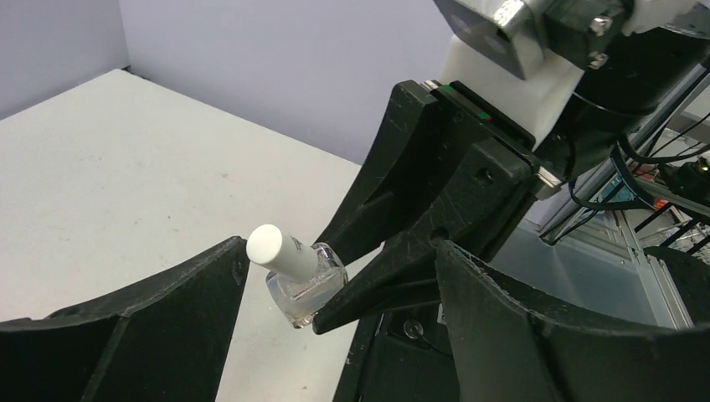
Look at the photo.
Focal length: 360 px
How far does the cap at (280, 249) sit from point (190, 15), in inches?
Roughly 31.3 in in a straight line.
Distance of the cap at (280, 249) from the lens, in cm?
Close to 13.2 cm.
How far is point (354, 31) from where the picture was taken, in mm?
Around 673 mm.
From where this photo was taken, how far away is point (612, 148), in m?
0.222 m from the camera.
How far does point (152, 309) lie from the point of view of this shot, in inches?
Roughly 3.2 in from the viewpoint.
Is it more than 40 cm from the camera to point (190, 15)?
yes
